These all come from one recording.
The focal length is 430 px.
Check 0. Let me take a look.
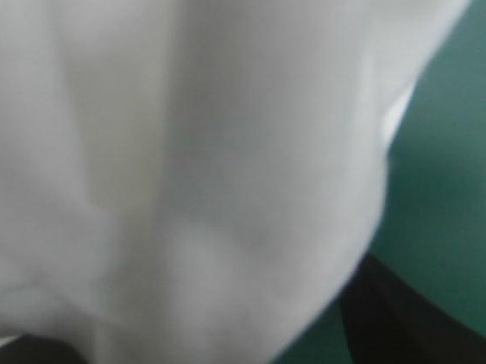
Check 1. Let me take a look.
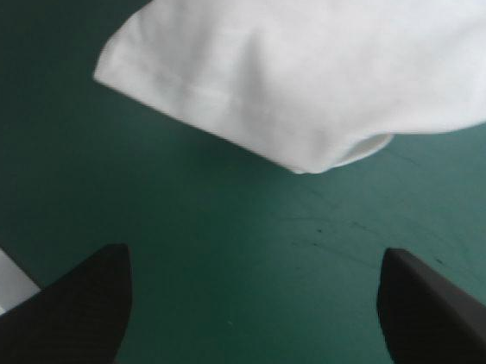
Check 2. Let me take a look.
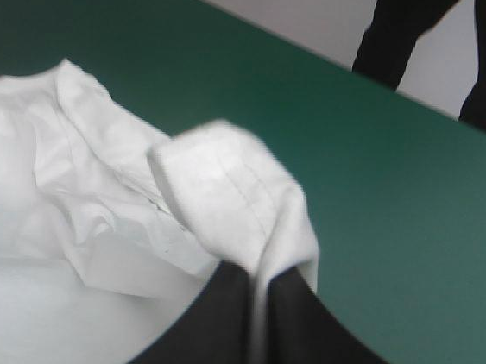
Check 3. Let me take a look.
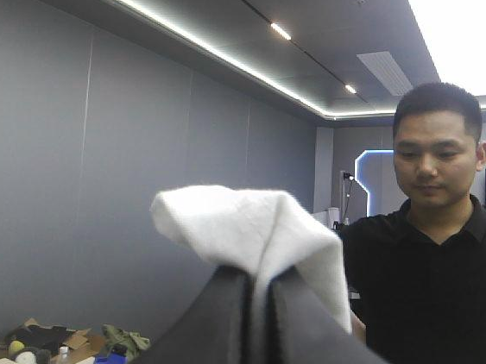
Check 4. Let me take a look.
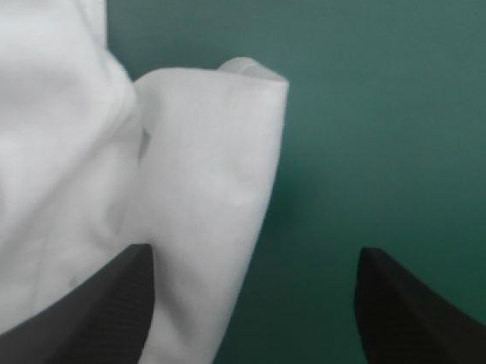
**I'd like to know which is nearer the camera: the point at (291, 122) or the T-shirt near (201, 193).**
T-shirt near (201, 193)

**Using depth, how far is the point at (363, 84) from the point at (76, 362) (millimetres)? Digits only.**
134

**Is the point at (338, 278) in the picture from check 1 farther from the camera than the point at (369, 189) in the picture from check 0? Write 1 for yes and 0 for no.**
1

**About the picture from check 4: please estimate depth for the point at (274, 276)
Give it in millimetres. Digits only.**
174

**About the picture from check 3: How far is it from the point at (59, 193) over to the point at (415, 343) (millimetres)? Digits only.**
974

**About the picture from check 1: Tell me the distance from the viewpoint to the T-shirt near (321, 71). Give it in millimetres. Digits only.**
203

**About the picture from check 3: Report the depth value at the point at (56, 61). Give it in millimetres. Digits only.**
1177

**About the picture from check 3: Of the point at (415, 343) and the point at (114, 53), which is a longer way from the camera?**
point at (114, 53)

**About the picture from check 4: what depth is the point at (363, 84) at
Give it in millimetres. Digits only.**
162

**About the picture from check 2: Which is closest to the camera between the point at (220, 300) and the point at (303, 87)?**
point at (220, 300)

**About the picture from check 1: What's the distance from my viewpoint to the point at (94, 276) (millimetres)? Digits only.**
99

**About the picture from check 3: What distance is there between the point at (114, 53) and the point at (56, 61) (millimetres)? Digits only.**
207

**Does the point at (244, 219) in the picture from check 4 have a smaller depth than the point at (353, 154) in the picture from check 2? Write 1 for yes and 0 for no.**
1

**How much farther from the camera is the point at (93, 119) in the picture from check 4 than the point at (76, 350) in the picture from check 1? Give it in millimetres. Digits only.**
55

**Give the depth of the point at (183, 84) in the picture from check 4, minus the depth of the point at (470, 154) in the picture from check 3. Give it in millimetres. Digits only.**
-559

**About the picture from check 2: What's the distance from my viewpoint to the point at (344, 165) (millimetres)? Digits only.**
502

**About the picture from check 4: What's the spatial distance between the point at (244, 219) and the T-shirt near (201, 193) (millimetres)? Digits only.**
15

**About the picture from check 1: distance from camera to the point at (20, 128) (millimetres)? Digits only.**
222

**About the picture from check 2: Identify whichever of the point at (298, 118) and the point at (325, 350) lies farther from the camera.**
point at (298, 118)

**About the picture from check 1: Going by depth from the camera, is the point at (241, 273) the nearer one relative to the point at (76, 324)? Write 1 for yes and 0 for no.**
0

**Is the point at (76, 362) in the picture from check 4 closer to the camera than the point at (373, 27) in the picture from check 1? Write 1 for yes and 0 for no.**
1

